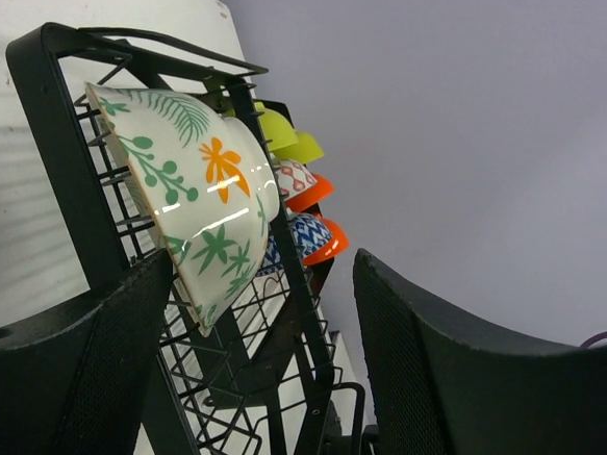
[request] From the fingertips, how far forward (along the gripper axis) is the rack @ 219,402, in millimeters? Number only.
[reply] 28
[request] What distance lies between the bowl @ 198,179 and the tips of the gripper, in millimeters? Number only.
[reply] 41
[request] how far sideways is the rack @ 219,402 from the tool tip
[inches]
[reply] left 1.8
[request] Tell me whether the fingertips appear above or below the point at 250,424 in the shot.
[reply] above
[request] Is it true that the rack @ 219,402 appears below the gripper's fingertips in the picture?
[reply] yes
